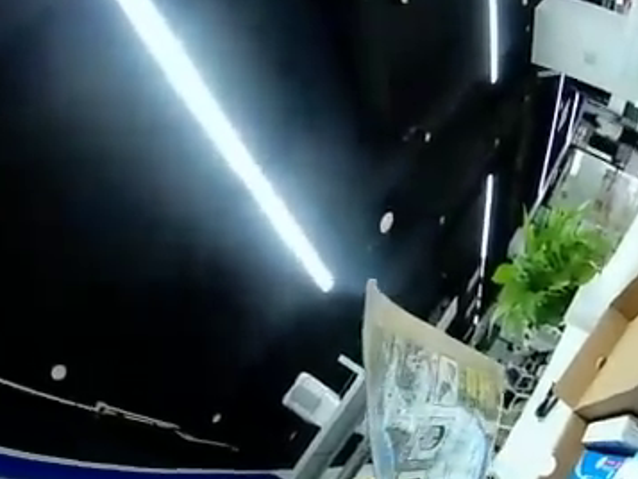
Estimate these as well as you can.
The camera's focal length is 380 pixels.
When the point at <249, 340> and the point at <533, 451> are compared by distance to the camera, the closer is the point at <533, 451>.
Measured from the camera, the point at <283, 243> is 2.72 meters away.
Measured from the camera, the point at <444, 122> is 3.53 meters away.
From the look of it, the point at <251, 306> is 2.77 meters from the camera.
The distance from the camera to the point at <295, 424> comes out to 3.67 meters.
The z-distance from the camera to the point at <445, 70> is 3.19 meters.
